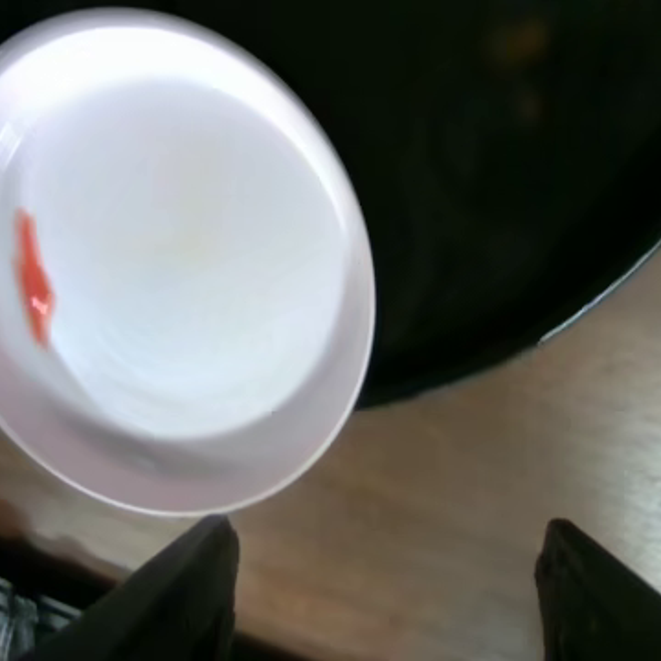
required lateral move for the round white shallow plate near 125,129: Left.
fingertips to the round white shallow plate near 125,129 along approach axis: 0.168 m.
